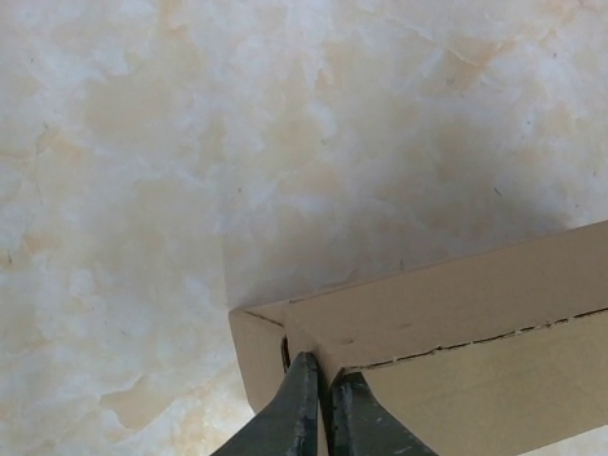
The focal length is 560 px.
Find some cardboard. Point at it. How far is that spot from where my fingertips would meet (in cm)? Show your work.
Where the fingertips would meet: pixel (329, 370), depth ≈ 14.9 cm
Cardboard: pixel (515, 345), depth ≈ 19.0 cm
Forward = object depth − fingertip depth = 19.0 − 14.9 = 4.1 cm
Right of the fingertips ≈ 6.4 cm
Down from the fingertips ≈ -0.3 cm
Straight-line distance = √(forward² + right² + down²) = √(4.1² + 6.4² + (-0.3)²) = 7.6 cm
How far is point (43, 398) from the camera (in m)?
0.323
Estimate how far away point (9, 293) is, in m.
0.316
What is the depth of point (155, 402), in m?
0.340
